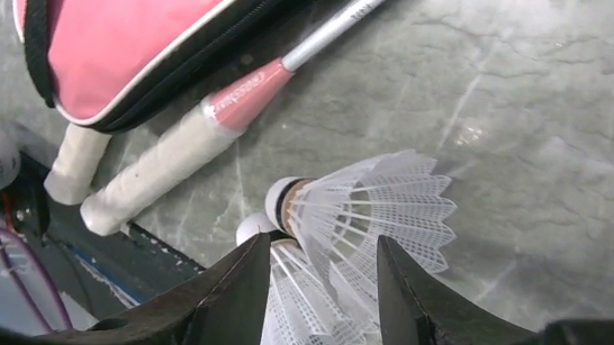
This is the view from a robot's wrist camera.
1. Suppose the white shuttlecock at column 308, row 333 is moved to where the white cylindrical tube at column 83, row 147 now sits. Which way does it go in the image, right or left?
left
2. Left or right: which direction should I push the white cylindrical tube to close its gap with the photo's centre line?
right
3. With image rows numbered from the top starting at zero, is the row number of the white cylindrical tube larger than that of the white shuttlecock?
no
